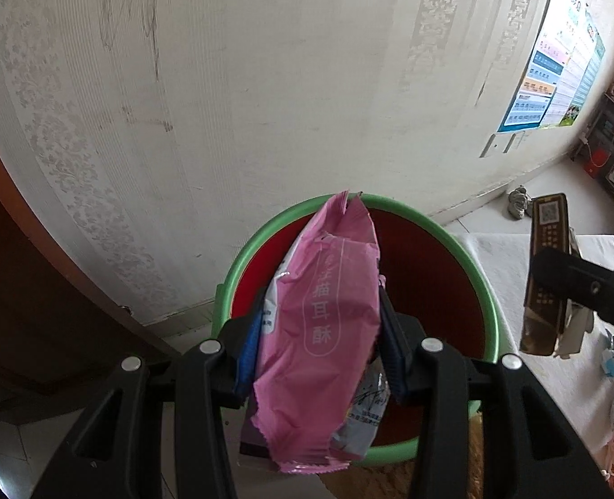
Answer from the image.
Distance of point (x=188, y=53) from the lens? Roughly 206 mm.
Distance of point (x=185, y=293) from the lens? Roughly 539 mm.
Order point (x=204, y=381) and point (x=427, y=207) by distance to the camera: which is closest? Point (x=204, y=381).
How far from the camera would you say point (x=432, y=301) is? Roughly 271 mm.
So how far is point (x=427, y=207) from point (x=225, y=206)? Roughly 589 mm.
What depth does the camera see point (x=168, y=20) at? Roughly 167 mm.
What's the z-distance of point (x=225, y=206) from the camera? Roughly 405 mm.
